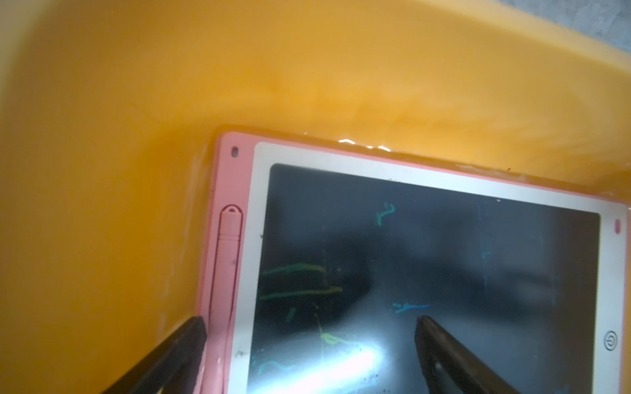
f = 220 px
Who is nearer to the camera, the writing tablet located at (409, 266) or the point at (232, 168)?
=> The point at (232, 168).
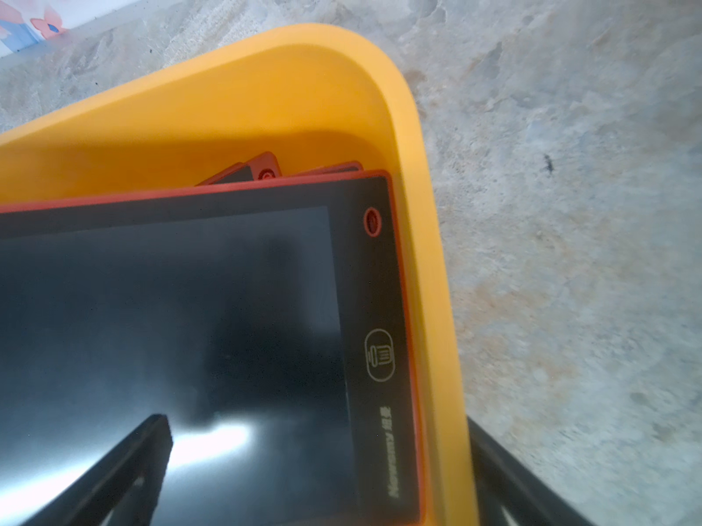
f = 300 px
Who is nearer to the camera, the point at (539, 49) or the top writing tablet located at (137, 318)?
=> The top writing tablet located at (137, 318).
